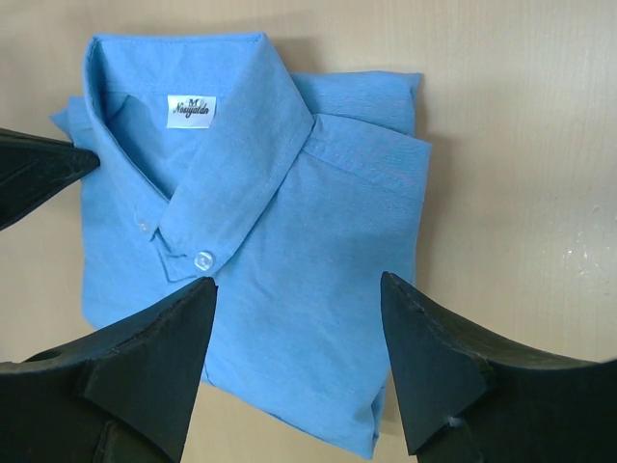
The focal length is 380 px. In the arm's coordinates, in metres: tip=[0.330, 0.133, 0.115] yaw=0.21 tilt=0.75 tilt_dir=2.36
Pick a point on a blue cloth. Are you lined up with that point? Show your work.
Blue cloth: pixel (287, 202)
Where the gripper would land if lowered straight down: (353, 242)
Error right in the image ≈ -0.039 m
Error up in the image ≈ 0.019 m
Image right, in the arm's axes = (cos(yaw), sin(yaw)) = (cos(0.21), sin(0.21)) = (0.978, 0.208)
Image up, in the arm's axes = (-sin(yaw), cos(yaw)) = (-0.208, 0.978)
Move = error right * image right + error up * image up = -0.039 * (0.978, 0.208) + 0.019 * (-0.208, 0.978) = (-0.042, 0.010) m
Goal = tip + move = (0.330, 0.133) + (-0.042, 0.010) = (0.288, 0.143) m
Distance to move = sqrt((-0.042)^2 + 0.010^2) = 0.043 m
Lined up (within 0.02 m)? 0.043 >= 0.02, so no
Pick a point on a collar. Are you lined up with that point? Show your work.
Collar: pixel (260, 129)
Where the gripper would land if lowered straight down: (353, 242)
Error right in the image ≈ -0.049 m
Error up in the image ≈ 0.058 m
Image right, in the arm's axes = (cos(yaw), sin(yaw)) = (cos(0.21), sin(0.21)) = (0.978, 0.208)
Image up, in the arm's axes = (-sin(yaw), cos(yaw)) = (-0.208, 0.978)
Move = error right * image right + error up * image up = -0.049 * (0.978, 0.208) + 0.058 * (-0.208, 0.978) = (-0.060, 0.047) m
Goal = tip + move = (0.330, 0.133) + (-0.060, 0.047) = (0.270, 0.180) m
Distance to move = sqrt((-0.060)^2 + 0.047^2) = 0.076 m
Lined up (within 0.02 m)? 0.076 >= 0.02, so no
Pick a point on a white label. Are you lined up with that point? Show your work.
White label: pixel (191, 111)
Where the gripper would land if lowered straight down: (353, 242)
Error right in the image ≈ -0.097 m
Error up in the image ≈ 0.070 m
Image right, in the arm's axes = (cos(yaw), sin(yaw)) = (cos(0.21), sin(0.21)) = (0.978, 0.208)
Image up, in the arm's axes = (-sin(yaw), cos(yaw)) = (-0.208, 0.978)
Move = error right * image right + error up * image up = -0.097 * (0.978, 0.208) + 0.070 * (-0.208, 0.978) = (-0.109, 0.048) m
Goal = tip + move = (0.330, 0.133) + (-0.109, 0.048) = (0.221, 0.181) m
Distance to move = sqrt((-0.109)^2 + 0.048^2) = 0.119 m
Lined up (within 0.02 m)? 0.119 >= 0.02, so no
